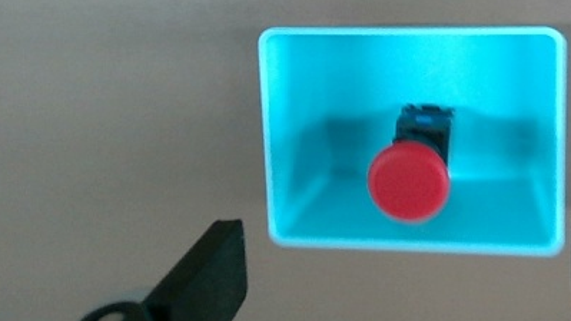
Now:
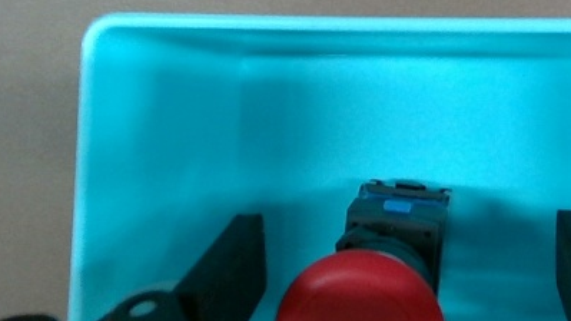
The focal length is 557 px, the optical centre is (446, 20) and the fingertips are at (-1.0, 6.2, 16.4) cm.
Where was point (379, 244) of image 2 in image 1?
[415, 139]
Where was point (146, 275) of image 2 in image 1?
[294, 160]
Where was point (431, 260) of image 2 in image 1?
[442, 147]
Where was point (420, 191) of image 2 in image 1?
[435, 110]
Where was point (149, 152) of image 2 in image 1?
[290, 96]
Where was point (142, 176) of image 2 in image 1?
[290, 108]
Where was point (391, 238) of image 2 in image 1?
[421, 135]
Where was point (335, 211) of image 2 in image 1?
[388, 122]
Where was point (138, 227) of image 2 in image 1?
[289, 135]
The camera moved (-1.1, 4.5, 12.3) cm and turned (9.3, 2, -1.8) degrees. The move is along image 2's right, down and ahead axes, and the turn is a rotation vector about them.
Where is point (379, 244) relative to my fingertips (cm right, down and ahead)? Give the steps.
In image 1: (415, 139)
Lens distortion: small
With the camera's turn undone = (415, 139) rotated by (-9.3, -2, 1.8) degrees = (388, 237)
Parallax in x = 388 - 379 = 9 px, too small to triangulate
Depth by eye: about 14.1 cm
Right of the camera = (x - centre x) * depth / focal length = (379 - 446) * 14.1 / 557 = -1.7 cm
Down from the camera = (y - centre y) * depth / focal length = (244 - 20) * 14.1 / 557 = 5.7 cm
Offset = (right, down, depth) - fingertips = (-1.7, 5.7, 14.1) - (-1.0, 6.2, 16.4) = (-0.7, -0.5, -2.3) cm
Between the fingers? yes
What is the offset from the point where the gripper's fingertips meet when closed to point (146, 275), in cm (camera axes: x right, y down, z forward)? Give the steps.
In image 1: (294, 160)
Lens distortion: small
With the camera's turn undone = (294, 160) rotated by (-9.3, -2, 1.8) degrees = (257, 258)
Parallax in x = 257 - 146 = 111 px
Pixels from centre = 257 - 446 = -189 px
Depth = (focal length * move right - pixels from centre * move ahead) / parallax = (557 * (-1.1) - (-189) * 12.3) / 111 = (-612.7 - (-2324.7)) / 111 = 1712 / 111 = 15.4 cm
Right of the camera = (x - centre x) * depth / focal length = (146 - 446) * 15.4 / 557 = -8.3 cm
Down from the camera = (y - centre y) * depth / focal length = (275 - 20) * 15.4 / 557 = 7.1 cm
Offset = (right, down, depth) - fingertips = (-8.3, 7.1, 15.4) - (-1.0, 6.2, 16.4) = (-7.3, 0.9, -1.0) cm
Between the fingers? no
